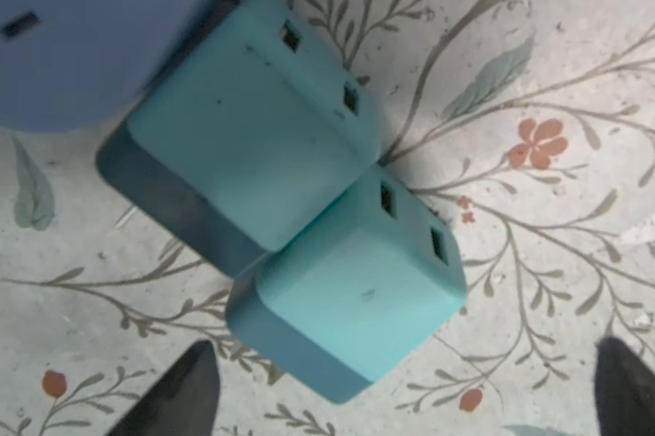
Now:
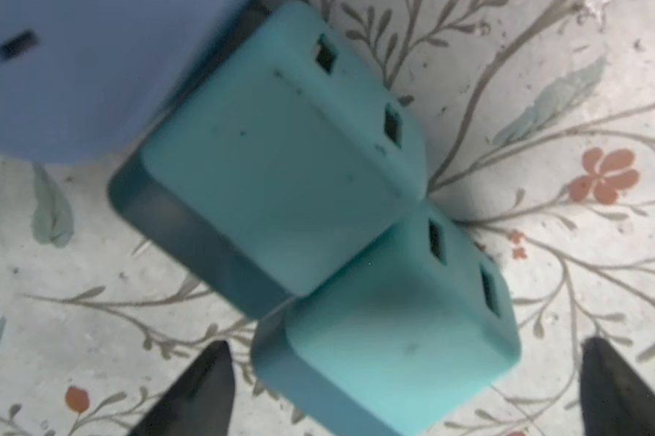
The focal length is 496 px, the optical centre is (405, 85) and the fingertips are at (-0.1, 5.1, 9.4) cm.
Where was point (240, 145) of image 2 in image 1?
[217, 112]
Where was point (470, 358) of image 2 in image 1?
[420, 299]
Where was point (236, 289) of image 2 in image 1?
[213, 247]
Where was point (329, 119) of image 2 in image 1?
[294, 87]
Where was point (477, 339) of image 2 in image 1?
[425, 279]
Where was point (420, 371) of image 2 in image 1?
[377, 314]
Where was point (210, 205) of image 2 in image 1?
[190, 168]
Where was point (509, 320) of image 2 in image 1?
[456, 269]
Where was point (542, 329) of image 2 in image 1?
[491, 288]
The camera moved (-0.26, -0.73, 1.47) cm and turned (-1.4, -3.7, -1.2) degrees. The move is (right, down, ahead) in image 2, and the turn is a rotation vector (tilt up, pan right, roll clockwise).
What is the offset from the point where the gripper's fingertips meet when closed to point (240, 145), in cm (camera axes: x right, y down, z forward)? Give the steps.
Match in image 1: (217, 112)
Lens distortion: small
Without the rotation = (217, 112) rotated by (1.4, 3.7, 1.2) degrees = (253, 96)
Disparity in y = 96 - 145 = -49 px
Pixels from centre = 96 - 85 = 11 px
Depth = (focal length * move down - pixels from centre * move ahead) / disparity = (496 * (-0.73) - 11 * 1.47) / (-49) = (-362.08 - 16.17) / (-49) = -378.25 / (-49) = 7.7 cm
Right of the camera = (x - centre x) * depth / focal length = (240 - 405) * 7.7 / 496 = -2.6 cm
Down from the camera = (y - centre y) * depth / focal length = (145 - 85) * 7.7 / 496 = 0.9 cm
Offset = (right, down, depth) - fingertips = (-2.6, 0.9, 7.7) - (-0.1, 5.1, 9.4) = (-2.5, -4.2, -1.7) cm
If I closed now, would that point be between the fingertips? no
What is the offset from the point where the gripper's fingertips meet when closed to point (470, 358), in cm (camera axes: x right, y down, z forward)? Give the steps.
Match in image 1: (420, 299)
Lens distortion: small
Without the rotation = (420, 299) rotated by (1.4, 3.7, 1.2) degrees = (448, 286)
Disparity in y = 286 - 358 = -72 px
Pixels from centre = 286 - 85 = 201 px
Depth = (focal length * move down - pixels from centre * move ahead) / disparity = (496 * (-0.73) - 201 * 1.47) / (-72) = (-362.08 - 295.47) / (-72) = -657.55 / (-72) = 9.1 cm
Right of the camera ≈ 1.2 cm
Down from the camera ≈ 4.7 cm
Offset = (right, down, depth) - fingertips = (1.2, 4.7, 9.1) - (-0.1, 5.1, 9.4) = (1.3, -0.4, -0.3) cm
If I closed now, would that point be between the fingertips? yes
